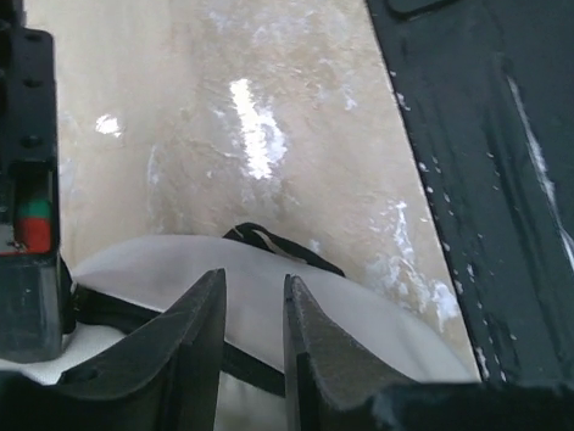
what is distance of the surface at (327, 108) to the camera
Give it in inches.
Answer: around 11.5 inches
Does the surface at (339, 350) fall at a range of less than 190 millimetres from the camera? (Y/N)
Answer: Y
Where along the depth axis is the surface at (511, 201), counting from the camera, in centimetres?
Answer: around 26.6 centimetres
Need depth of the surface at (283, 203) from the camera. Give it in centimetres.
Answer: around 29.6 centimetres
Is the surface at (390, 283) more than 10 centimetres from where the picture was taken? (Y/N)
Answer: Y
